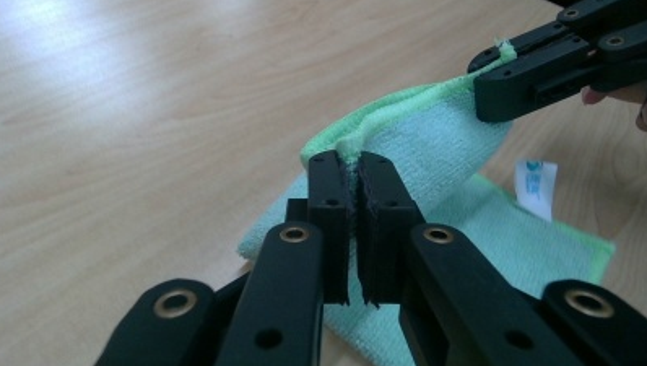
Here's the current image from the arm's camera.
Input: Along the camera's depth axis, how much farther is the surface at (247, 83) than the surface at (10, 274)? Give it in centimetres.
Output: 9.4 centimeters
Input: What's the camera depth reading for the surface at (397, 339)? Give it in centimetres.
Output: 14.6 centimeters
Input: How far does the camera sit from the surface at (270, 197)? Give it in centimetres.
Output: 18.9 centimeters
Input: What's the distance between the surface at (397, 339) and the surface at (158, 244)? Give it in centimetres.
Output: 11.6 centimeters
